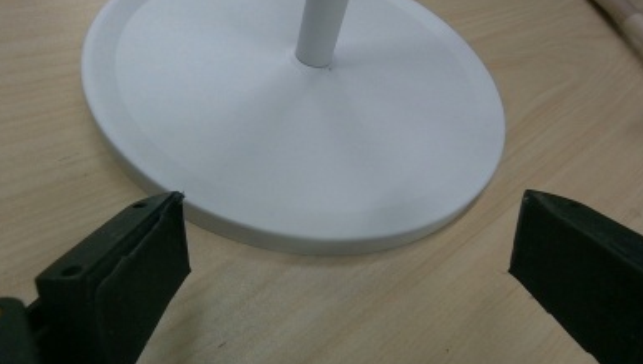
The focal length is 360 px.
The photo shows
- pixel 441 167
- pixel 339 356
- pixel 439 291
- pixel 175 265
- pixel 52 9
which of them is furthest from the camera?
pixel 52 9

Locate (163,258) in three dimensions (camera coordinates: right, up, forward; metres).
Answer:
(-0.034, -0.016, 0.076)

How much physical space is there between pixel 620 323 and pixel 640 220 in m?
0.161

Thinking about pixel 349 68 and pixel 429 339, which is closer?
pixel 429 339

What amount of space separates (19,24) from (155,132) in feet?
0.346

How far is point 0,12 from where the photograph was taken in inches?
6.81

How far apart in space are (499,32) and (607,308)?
0.258m

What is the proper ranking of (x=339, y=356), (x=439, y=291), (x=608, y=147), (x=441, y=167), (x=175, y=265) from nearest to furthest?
1. (x=175, y=265)
2. (x=339, y=356)
3. (x=439, y=291)
4. (x=441, y=167)
5. (x=608, y=147)

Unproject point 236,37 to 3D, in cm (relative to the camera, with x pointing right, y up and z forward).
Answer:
(-4.3, 7.4, 18.3)

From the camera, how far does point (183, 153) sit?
13.6 cm

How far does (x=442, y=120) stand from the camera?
0.180 metres

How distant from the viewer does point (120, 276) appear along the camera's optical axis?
0.061m

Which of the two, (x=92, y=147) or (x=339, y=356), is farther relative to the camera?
(x=92, y=147)

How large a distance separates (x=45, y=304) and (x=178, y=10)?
0.173 meters

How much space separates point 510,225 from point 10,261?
0.191 meters

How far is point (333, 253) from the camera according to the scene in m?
0.135

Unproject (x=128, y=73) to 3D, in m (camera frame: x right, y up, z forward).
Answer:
(-0.083, 0.046, 0.152)

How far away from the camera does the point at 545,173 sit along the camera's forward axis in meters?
0.190

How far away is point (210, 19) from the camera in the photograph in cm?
18.7

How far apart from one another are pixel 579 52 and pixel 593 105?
0.068 meters

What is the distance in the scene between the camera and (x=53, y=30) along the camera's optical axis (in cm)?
17.4

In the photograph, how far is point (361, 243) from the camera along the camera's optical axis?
134 millimetres

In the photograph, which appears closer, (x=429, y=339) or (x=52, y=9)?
(x=429, y=339)
